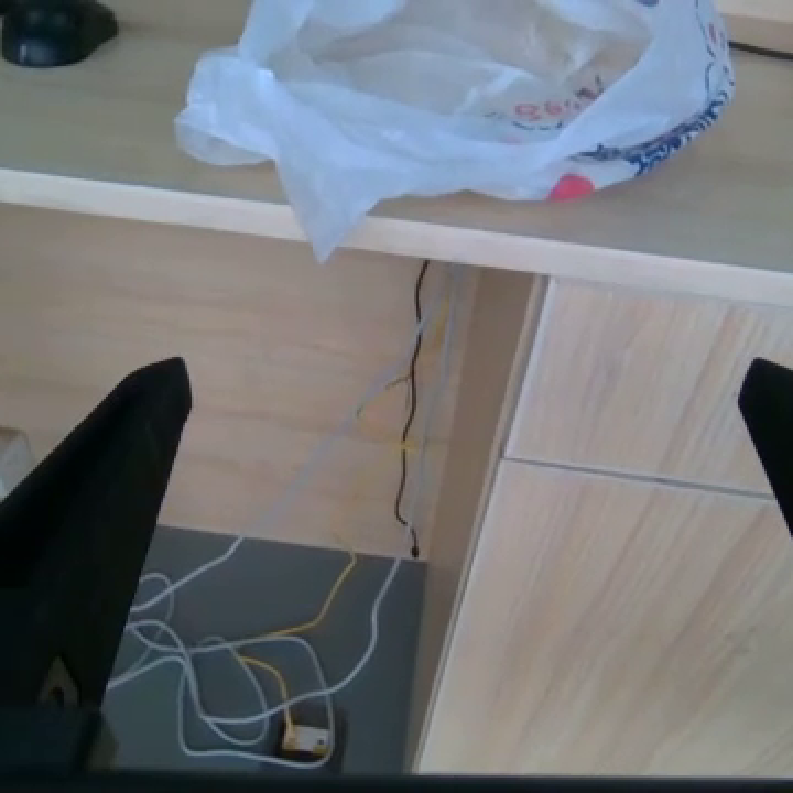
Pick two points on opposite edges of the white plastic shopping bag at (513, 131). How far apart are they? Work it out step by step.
True size ≈ 27.7 cm
Edges: (177, 131), (703, 131)
Size in pixels = 703 - 177 = 526 px
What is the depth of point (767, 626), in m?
0.549
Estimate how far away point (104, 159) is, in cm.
37.3
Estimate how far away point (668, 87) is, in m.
0.385
